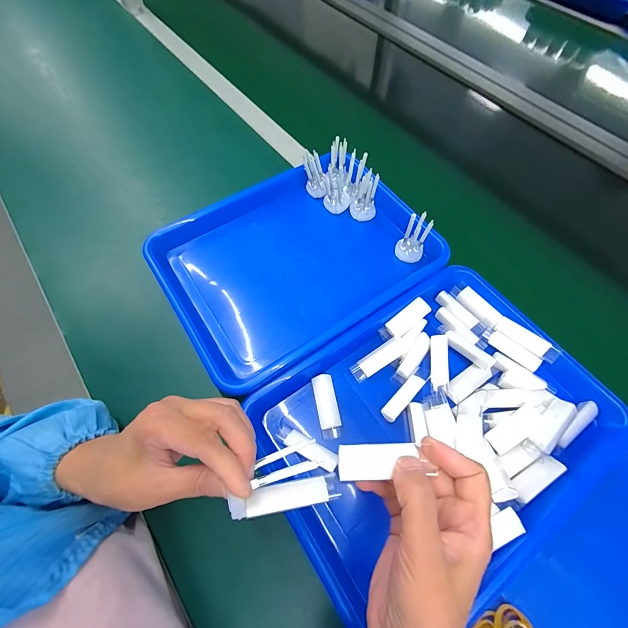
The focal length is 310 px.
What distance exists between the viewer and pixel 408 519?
0.604ft

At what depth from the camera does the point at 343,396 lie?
1.124 feet

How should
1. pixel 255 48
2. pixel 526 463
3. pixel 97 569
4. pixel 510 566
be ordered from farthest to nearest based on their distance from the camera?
pixel 255 48, pixel 526 463, pixel 510 566, pixel 97 569

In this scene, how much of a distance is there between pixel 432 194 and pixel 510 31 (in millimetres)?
1187

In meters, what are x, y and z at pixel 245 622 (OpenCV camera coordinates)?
(-0.060, 0.269, 0.272)

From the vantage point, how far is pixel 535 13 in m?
0.910

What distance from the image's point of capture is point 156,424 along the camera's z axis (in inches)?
7.94

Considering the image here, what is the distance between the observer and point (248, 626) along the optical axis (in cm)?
27.1

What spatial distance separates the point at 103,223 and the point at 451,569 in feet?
3.888

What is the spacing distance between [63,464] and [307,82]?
1819 millimetres

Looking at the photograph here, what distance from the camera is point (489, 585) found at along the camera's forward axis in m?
0.254

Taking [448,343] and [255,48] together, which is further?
[255,48]

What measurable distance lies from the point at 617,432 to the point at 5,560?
49.5 centimetres

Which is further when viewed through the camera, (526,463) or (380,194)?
(380,194)

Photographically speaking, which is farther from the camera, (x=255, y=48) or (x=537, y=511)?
(x=255, y=48)

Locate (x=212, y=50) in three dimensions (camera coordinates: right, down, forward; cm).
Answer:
(-43.8, -113.8, 134.8)

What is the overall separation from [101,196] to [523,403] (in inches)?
44.45

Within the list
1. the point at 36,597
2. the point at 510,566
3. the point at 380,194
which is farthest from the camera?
the point at 380,194

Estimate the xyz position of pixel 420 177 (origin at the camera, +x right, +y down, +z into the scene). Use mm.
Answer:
(726, -934, 2136)

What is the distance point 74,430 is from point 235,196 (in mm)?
324

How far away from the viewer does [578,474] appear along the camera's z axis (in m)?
0.296

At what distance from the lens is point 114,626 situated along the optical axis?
19.5cm

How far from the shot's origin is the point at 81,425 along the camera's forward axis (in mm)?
265
